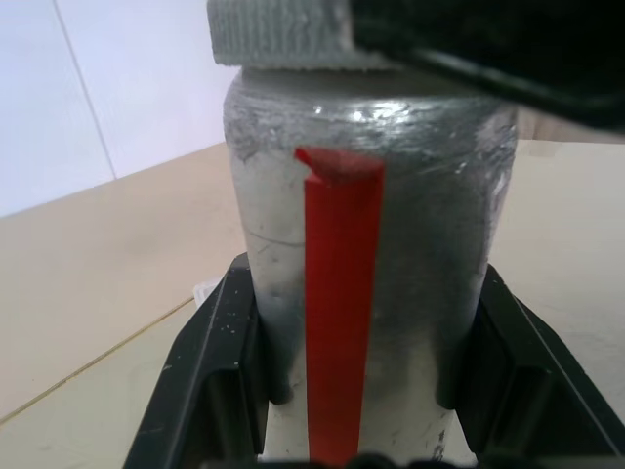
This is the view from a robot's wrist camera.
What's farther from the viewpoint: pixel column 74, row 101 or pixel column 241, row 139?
Pixel column 74, row 101
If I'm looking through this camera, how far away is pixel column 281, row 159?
56 mm
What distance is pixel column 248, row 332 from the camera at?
63 mm
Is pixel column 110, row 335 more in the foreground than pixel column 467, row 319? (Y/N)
N
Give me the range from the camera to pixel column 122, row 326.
281 mm
